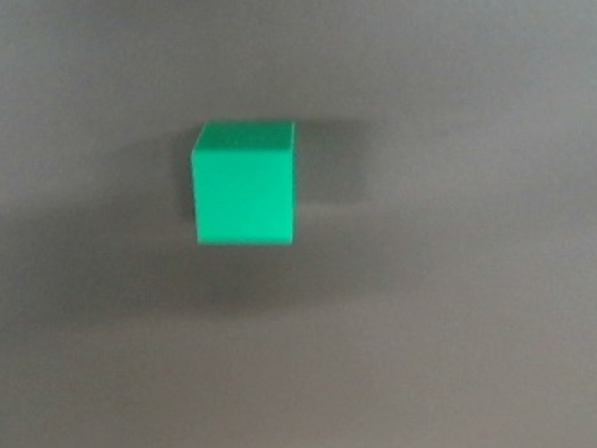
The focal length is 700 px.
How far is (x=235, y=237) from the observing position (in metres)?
0.259

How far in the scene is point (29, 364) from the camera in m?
0.323

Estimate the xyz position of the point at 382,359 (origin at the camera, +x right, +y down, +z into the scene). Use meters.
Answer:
(0.038, 0.062, 0.318)

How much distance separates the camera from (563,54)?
25.8 centimetres

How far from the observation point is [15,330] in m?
0.314

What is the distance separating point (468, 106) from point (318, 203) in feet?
0.225

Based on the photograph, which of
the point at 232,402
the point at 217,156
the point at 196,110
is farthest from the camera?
the point at 232,402

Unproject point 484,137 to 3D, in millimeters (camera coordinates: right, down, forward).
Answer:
(71, -33, 272)

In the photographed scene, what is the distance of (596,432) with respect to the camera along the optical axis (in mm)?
334

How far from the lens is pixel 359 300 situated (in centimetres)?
30.4

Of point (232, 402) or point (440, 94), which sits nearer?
point (440, 94)

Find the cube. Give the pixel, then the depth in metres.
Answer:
(246,183), 0.251 metres

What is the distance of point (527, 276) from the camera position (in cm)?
29.8

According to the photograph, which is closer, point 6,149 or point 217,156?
point 217,156

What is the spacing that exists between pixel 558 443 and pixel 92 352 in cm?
22.9

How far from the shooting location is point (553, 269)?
0.296 meters

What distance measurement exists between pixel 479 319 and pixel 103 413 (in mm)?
186

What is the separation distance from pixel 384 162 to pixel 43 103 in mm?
135
